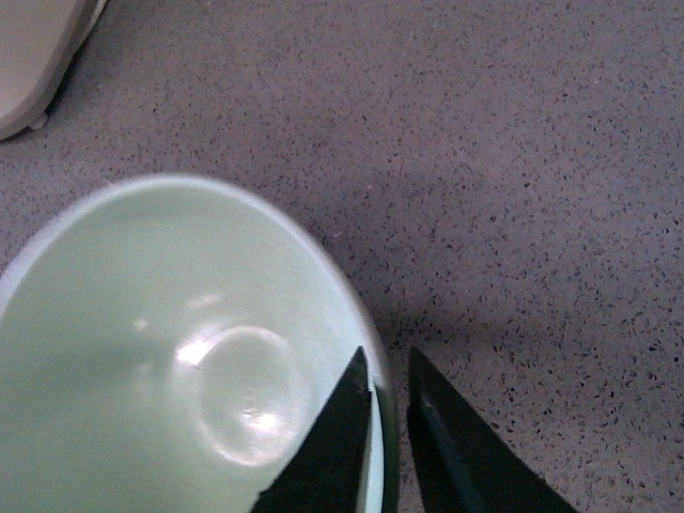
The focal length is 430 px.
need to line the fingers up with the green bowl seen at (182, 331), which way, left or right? left
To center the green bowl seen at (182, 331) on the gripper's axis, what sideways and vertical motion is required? left 6.9 cm, then down 3.5 cm
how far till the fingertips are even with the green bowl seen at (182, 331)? 5.1 cm
